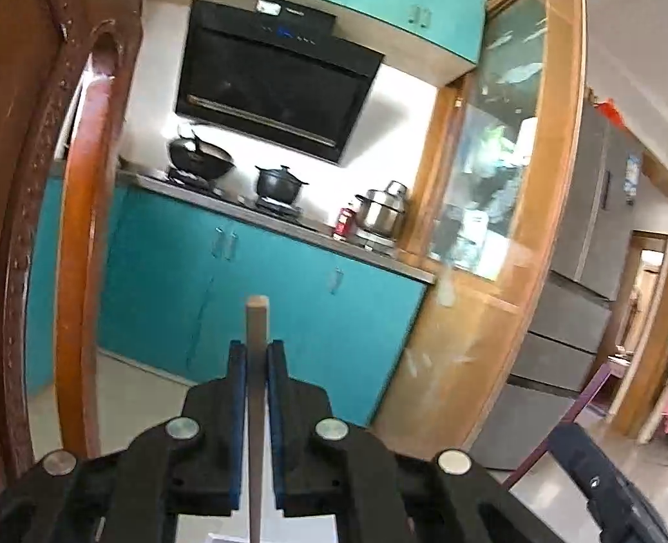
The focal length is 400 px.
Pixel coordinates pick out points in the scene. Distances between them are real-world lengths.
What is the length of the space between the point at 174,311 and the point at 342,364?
28.52 inches

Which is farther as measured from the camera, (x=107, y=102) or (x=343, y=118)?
(x=343, y=118)

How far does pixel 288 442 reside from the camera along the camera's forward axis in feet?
0.268

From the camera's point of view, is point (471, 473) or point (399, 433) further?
point (399, 433)

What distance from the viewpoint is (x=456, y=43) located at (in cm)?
158.7

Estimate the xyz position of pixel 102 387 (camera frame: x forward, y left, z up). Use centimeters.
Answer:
(124.6, 83.9, -44.8)

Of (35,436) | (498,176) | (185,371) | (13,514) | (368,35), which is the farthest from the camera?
(368,35)

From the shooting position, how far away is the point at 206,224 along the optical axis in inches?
57.06

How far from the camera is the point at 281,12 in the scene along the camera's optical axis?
5.088 feet

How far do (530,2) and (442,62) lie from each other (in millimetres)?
593

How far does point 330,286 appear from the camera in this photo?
1576mm

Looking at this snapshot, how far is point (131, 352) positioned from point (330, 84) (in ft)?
4.860

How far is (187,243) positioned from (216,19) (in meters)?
1.014

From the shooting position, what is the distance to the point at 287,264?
5.024 feet

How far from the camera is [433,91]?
6.772 ft

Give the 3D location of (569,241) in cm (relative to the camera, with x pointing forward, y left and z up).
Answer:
(156.9, -107.9, 11.6)

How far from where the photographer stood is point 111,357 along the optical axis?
57.64 inches

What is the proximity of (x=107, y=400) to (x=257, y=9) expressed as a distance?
1.808m

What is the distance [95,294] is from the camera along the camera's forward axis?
27.0 centimetres

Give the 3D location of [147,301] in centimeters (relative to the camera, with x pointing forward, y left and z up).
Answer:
(145.2, 73.4, -12.4)

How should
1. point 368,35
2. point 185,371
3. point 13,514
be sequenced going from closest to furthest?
point 13,514 < point 185,371 < point 368,35

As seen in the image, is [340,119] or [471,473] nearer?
[471,473]

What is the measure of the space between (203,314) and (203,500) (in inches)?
59.99
